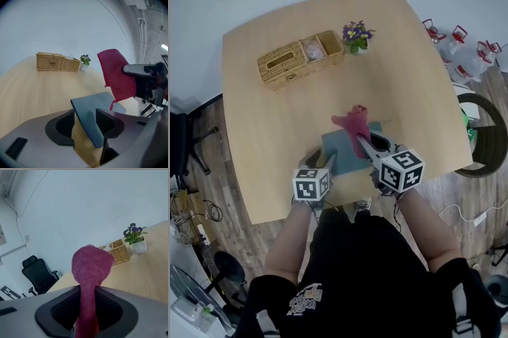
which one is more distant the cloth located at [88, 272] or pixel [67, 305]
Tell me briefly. the cloth located at [88, 272]
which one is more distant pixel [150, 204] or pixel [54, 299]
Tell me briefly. pixel [150, 204]
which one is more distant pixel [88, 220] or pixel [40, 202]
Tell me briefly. pixel [40, 202]
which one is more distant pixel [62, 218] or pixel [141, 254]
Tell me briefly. pixel [62, 218]
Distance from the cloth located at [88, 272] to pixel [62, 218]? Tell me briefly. Somewhere around 115.1 centimetres.
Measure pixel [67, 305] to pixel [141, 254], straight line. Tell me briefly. Somewhere around 41.3 centimetres.
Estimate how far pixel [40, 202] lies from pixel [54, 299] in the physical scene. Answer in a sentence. I get 161.4 centimetres.
